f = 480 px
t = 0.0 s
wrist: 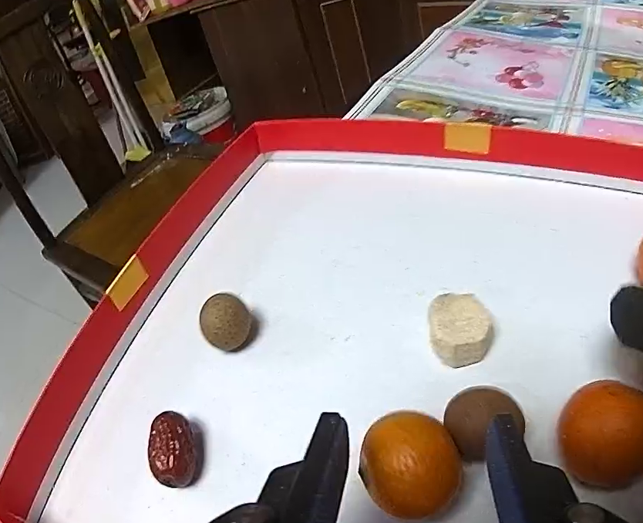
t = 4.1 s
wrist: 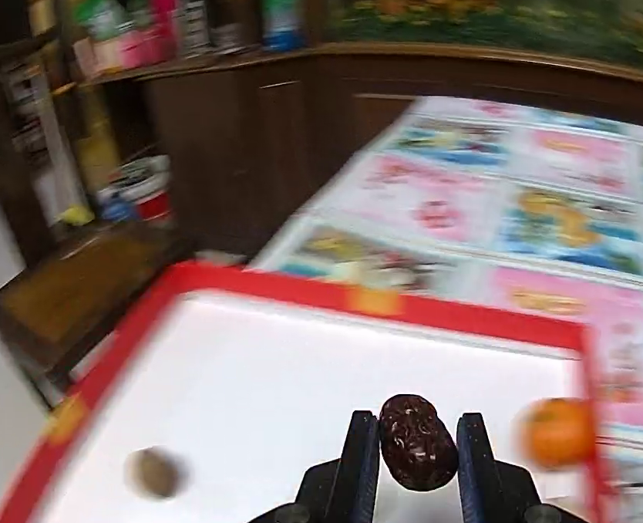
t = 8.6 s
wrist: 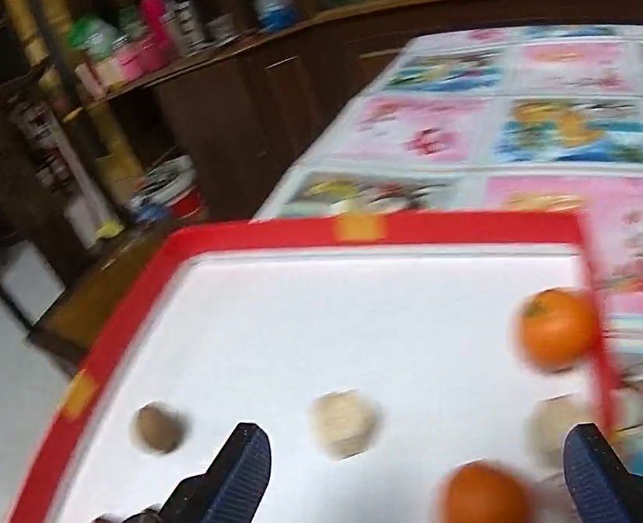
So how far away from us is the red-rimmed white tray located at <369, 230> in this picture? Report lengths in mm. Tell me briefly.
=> It's roughly 270 mm from the lens.
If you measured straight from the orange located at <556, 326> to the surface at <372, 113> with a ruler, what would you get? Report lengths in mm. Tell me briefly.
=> That's roughly 335 mm.
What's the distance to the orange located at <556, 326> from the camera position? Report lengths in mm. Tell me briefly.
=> The depth is 170 mm.
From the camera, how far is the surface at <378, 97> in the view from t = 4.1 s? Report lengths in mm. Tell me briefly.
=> Looks like 1377 mm.
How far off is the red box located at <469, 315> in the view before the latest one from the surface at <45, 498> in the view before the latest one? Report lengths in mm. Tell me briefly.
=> Just about 255 mm.
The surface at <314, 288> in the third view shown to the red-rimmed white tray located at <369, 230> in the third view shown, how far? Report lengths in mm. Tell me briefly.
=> Just about 46 mm.
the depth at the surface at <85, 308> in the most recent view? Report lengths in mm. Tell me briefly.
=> Approximately 950 mm.
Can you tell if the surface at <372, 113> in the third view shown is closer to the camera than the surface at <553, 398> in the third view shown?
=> no
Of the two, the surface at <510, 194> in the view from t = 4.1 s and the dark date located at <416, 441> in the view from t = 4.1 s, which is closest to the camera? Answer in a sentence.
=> The dark date located at <416, 441> in the view from t = 4.1 s is in front.
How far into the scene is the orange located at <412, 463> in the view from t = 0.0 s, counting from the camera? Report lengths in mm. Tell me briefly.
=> I'd say 115 mm.
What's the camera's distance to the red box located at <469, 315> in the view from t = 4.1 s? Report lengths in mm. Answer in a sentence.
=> The red box located at <469, 315> in the view from t = 4.1 s sits about 258 mm away.
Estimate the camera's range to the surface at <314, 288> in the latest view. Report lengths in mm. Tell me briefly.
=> I'd estimate 272 mm.
